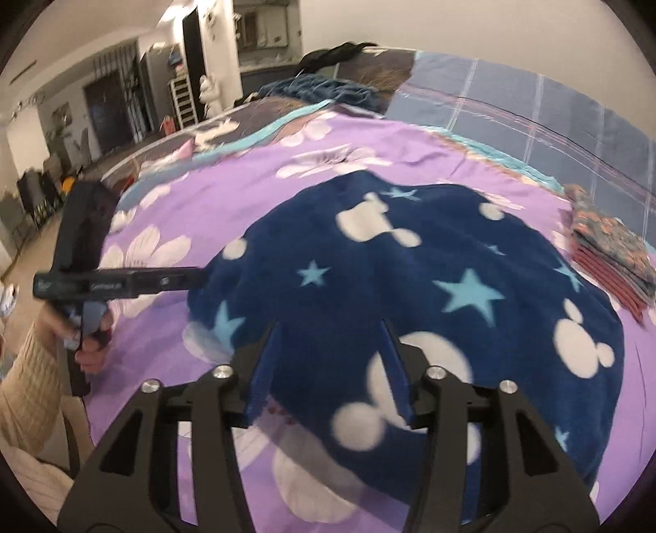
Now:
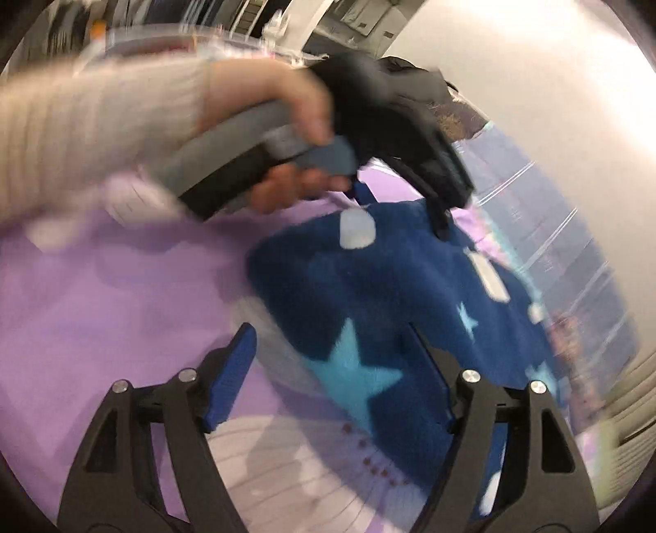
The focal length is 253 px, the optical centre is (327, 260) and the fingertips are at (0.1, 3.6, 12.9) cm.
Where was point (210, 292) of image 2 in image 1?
[165, 340]
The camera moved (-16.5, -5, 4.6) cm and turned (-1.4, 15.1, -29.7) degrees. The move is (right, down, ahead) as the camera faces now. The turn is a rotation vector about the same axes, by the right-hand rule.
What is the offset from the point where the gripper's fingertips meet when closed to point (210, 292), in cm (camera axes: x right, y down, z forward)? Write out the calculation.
In image 1: (165, 340)
Lens distortion: too large to triangulate
Estimated depth ≈ 13.0 cm
Right of the camera ≈ -6.6 cm
Down from the camera ≈ 1.8 cm
From the fingertips = (right, down, depth) - fingertips = (-6.6, 1.8, 13.0) - (0.1, 3.6, 12.9) = (-6.7, -1.8, 0.1) cm
Between the fingers? no
